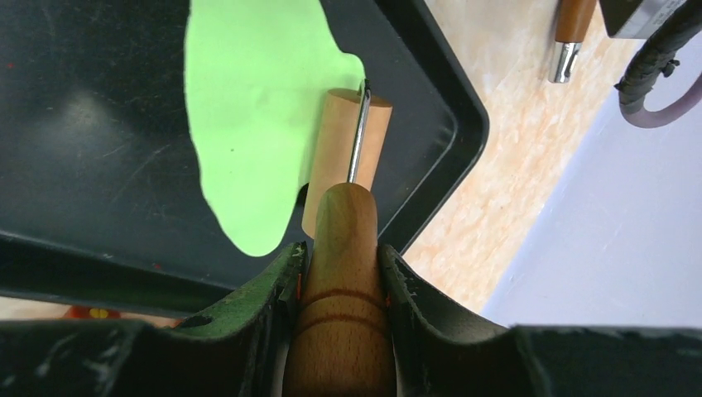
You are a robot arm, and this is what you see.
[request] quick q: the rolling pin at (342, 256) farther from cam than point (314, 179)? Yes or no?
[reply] No
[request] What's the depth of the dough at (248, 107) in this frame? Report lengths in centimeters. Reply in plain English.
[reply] Looks like 20.0 centimetres.
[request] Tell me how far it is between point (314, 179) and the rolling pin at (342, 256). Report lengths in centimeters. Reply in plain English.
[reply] I get 11.6 centimetres.
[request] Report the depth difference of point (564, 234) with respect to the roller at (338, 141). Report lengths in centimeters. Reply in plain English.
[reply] Close to 30.5 centimetres.
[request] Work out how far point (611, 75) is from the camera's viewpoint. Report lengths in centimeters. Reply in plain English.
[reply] I'd estimate 42.9 centimetres.
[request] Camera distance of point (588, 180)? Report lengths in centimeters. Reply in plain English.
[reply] Maybe 49.5 centimetres.
